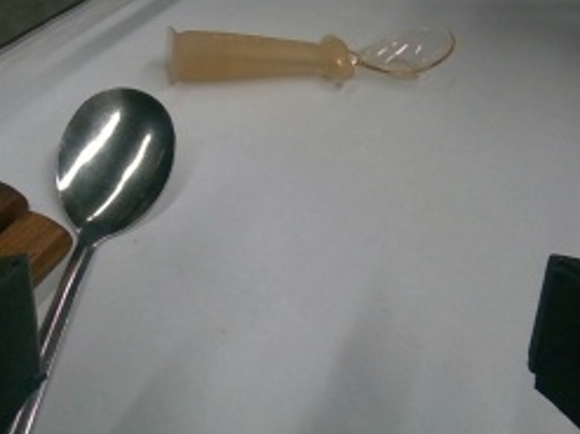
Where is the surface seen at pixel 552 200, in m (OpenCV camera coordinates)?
(0.102, -0.006, 0.211)

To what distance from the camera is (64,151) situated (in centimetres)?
15.5

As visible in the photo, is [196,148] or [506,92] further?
[506,92]

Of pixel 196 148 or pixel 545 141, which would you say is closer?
pixel 196 148

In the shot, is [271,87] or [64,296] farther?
[271,87]

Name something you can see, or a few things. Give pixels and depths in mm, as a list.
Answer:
- metal spoon (118, 153): 156 mm

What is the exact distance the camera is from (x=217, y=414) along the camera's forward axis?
12.5 centimetres

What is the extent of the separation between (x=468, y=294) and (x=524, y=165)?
0.080 meters

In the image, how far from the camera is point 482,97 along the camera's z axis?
0.250 meters

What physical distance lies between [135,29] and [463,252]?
16.7cm

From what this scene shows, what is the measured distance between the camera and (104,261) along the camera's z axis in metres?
0.146

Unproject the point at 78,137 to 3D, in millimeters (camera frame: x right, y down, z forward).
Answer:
(-67, -25, 156)

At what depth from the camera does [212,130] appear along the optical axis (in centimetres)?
19.4

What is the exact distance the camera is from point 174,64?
0.658 feet

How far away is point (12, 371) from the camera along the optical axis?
0.070m

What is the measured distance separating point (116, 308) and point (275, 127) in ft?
0.325

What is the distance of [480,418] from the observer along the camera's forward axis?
0.142 metres

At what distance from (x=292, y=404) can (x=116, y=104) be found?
0.107 m
